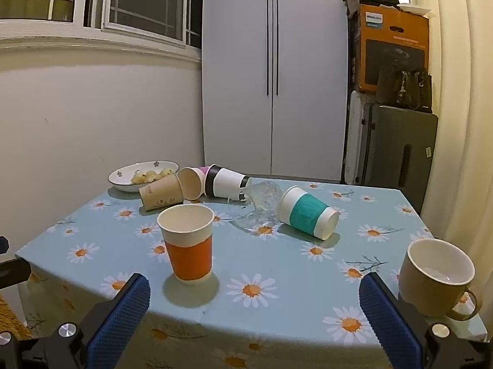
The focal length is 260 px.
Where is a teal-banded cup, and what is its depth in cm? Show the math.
Pixel: (308, 213)
Opposite edges: (280, 199), (335, 227)
Apparent span = √((335 − 280)² + (227 − 199)²) = 62 px
Real span ≈ 10.5 cm
Depth = focal length × real span ÷ apparent span = 260 × 10.5 ÷ 62 = 44.0 cm
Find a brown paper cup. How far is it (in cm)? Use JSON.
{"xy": [161, 193], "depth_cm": 51.9}
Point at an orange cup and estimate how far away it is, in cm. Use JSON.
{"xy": [188, 243], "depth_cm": 29.5}
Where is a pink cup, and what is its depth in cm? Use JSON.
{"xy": [194, 182], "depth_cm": 55.8}
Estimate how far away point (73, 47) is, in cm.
62.9
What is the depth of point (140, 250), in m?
0.403
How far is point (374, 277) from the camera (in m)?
0.099
